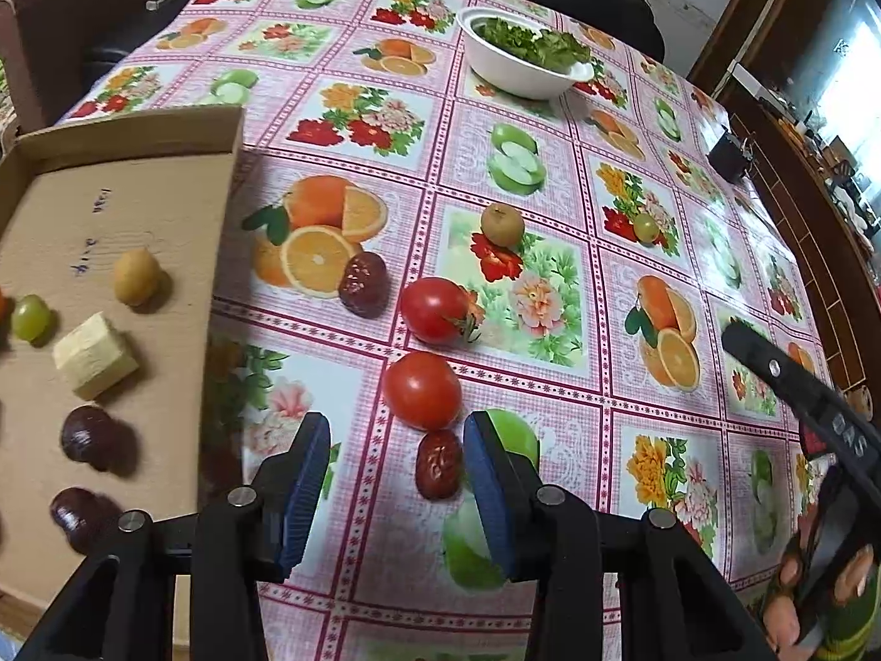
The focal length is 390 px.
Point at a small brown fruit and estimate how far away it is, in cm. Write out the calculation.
Pixel: (501, 225)
Endpoints: (480, 219), (524, 232)
Size in pixels = √((524 − 480)² + (232 − 219)²) = 46 px
Actual size ≈ 2.7 cm
Depth = focal length × actual size / size in pixels = 390 × 2.7 / 46 = 22.9 cm
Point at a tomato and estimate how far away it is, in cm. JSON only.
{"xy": [421, 391], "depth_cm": 15.5}
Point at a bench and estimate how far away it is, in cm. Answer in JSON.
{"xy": [541, 350], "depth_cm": 20.3}
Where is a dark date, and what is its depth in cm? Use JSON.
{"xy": [438, 463], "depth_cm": 15.1}
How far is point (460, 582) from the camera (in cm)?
14.1
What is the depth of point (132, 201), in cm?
19.7
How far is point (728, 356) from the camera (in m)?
0.229
